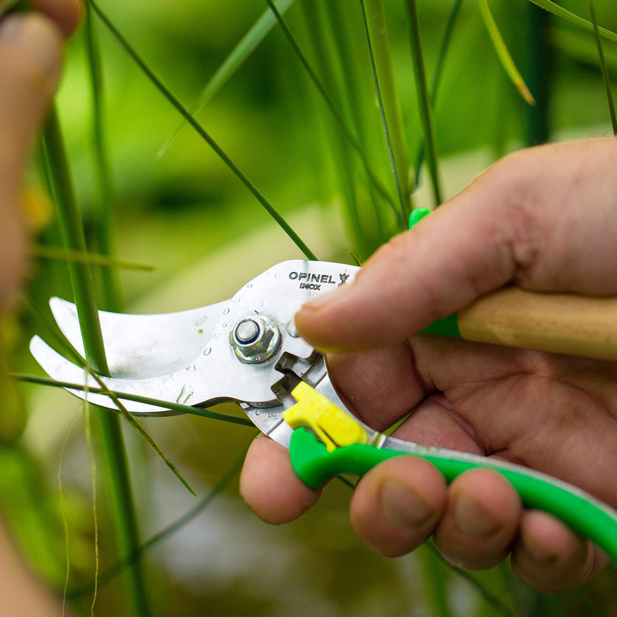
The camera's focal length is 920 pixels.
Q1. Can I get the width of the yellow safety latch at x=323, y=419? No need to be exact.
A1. The width across the yellow safety latch at x=323, y=419 works out to 1 cm.

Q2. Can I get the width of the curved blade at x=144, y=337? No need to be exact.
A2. The width across the curved blade at x=144, y=337 works out to 2 cm.

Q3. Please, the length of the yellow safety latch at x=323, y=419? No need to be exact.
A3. Measured along its longest side, the yellow safety latch at x=323, y=419 is about 2 cm.

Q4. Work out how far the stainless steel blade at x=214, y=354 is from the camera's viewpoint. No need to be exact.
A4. From the look of it, the stainless steel blade at x=214, y=354 is 26 cm from the camera.

